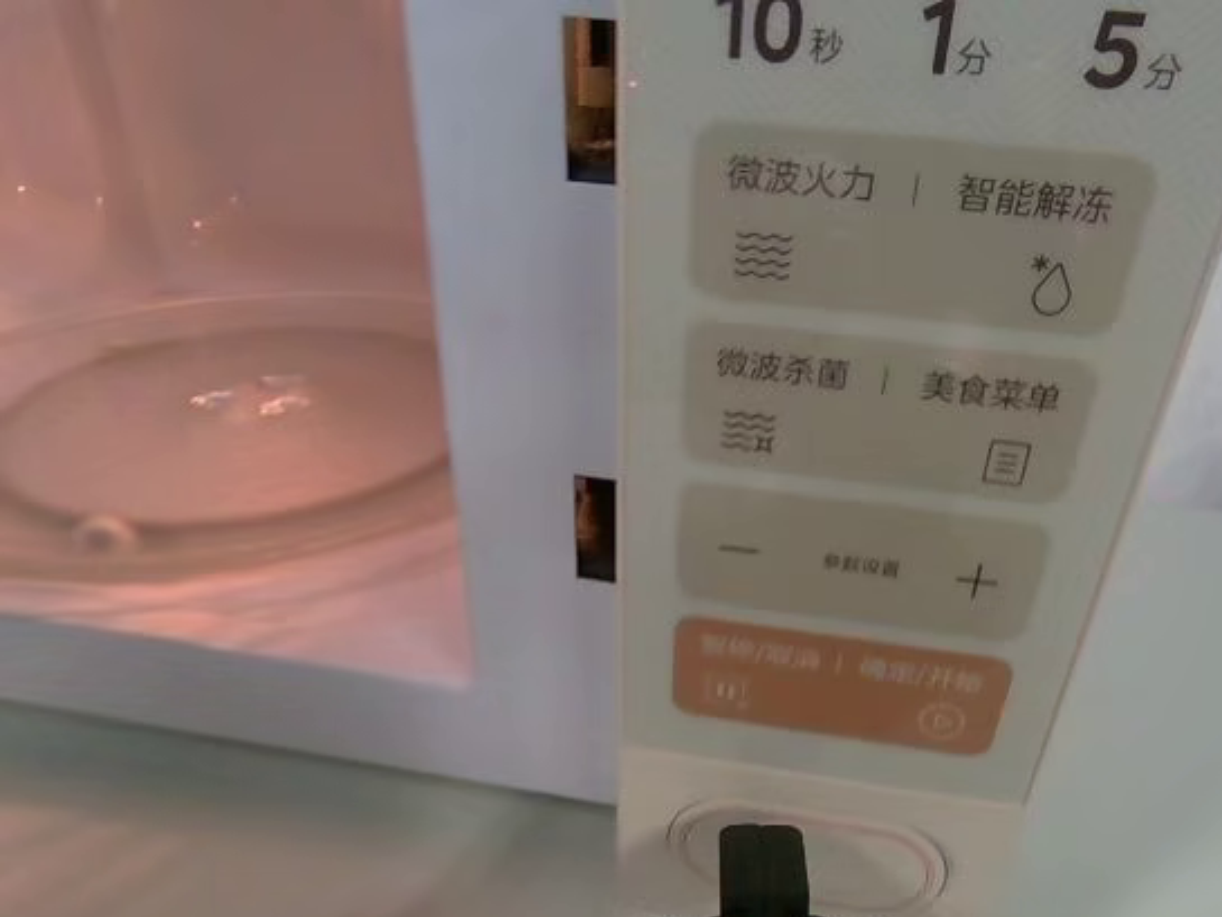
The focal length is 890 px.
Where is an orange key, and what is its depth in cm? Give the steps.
Location: (841, 689)
Opposite edges: (675, 663), (1004, 710)
Size in pixels = sqrt((1004 - 675)^2 + (710 - 663)^2) = 332 px
True size: about 5.8 cm
Depth = focal length * true size / size in pixels = 890 * 5.8 / 332 = 15.5 cm
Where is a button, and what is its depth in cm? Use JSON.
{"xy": [862, 866], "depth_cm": 18.0}
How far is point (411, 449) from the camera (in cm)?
30.3
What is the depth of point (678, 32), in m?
0.108
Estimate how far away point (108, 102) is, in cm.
39.6
